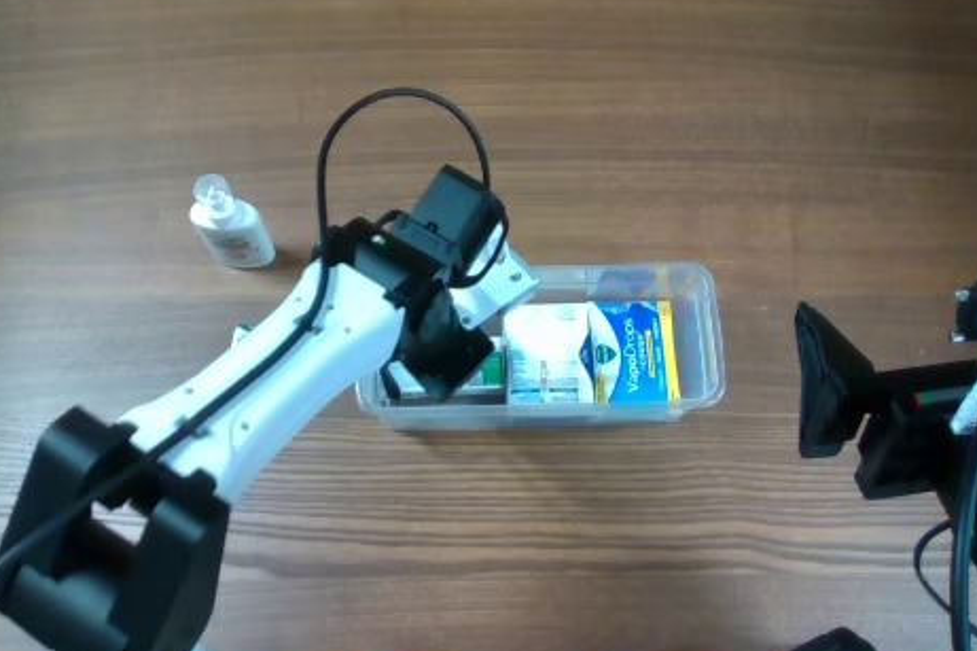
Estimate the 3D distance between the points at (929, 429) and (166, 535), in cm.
34.3
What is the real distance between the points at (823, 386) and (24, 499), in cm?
37.3
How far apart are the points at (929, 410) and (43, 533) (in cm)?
40.5
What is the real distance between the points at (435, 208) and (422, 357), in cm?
12.9
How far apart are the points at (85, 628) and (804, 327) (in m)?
0.39
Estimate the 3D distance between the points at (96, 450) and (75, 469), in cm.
1.2
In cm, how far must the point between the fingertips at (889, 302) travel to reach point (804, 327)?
5.4
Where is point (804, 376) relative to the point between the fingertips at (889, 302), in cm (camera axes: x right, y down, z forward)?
-5.1, 3.9, -1.5
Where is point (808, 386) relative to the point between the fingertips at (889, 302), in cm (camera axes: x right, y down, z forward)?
-5.1, 4.5, -2.1
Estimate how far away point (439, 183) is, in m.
0.65
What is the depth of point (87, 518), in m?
0.49
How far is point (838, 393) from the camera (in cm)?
43.8
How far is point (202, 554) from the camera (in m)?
0.43
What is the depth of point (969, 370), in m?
0.44
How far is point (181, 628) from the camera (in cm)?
45.9
